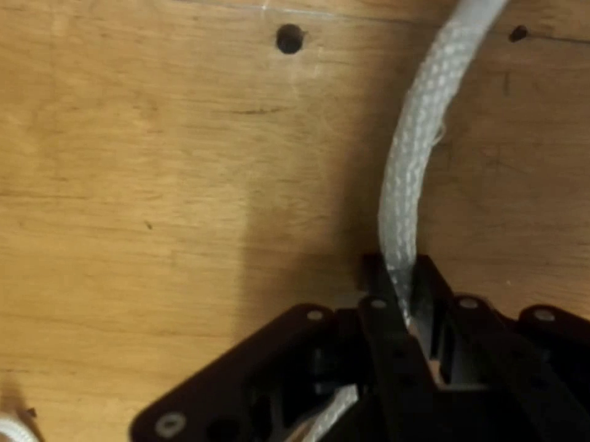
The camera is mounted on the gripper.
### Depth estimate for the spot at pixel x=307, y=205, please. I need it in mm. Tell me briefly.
That's 166mm.

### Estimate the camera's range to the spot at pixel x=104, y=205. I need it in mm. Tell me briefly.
It's about 169mm away.

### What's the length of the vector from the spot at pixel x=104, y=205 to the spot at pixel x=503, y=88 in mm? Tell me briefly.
Straight line: 149mm.

